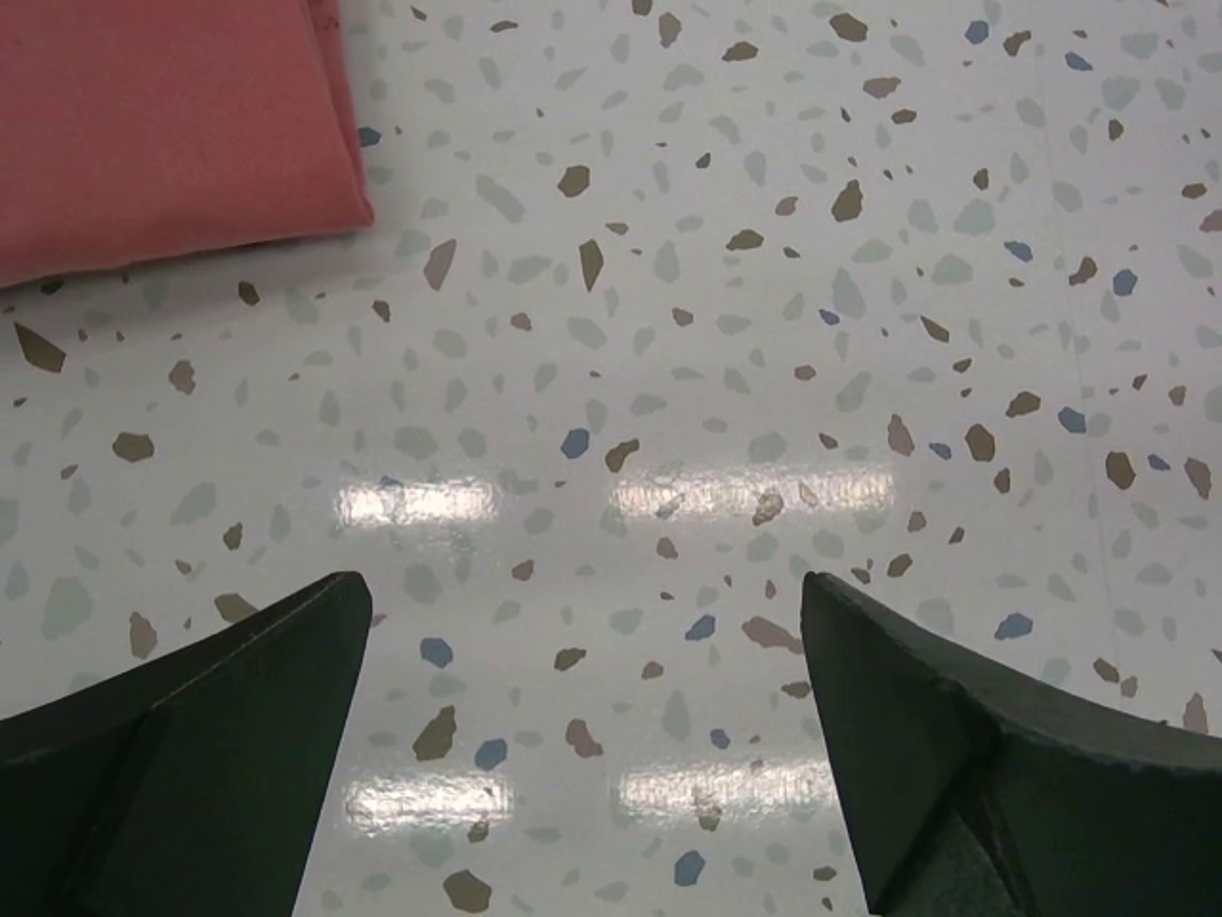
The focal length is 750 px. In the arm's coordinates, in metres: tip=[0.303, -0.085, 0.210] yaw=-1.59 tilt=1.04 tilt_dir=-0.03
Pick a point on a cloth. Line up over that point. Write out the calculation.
Cloth: at (184, 125)
Spot straight below the gripper: (590, 601)
Gap right in the picture ≈ -0.162 m
Gap up in the picture ≈ 0.181 m
Picture right, in the arm's axes = (cos(yaw), sin(yaw)) = (cos(-1.59), sin(-1.59)) = (-0.019, -1.000)
Picture up, in the arm's axes = (-sin(yaw), cos(yaw)) = (1.000, -0.019)
Move = gap right × picture right + gap up × picture up = -0.162 × (-0.019, -1.000) + 0.181 × (1.000, -0.019) = (0.184, 0.159) m
Target = tip + move = (0.303, -0.085) + (0.184, 0.159) = (0.487, 0.074) m
Distance to move = √(0.184² + 0.159²) = 0.243 m
Lined up before the move (within 0.02 m)? 0.243 ≥ 0.02, so no
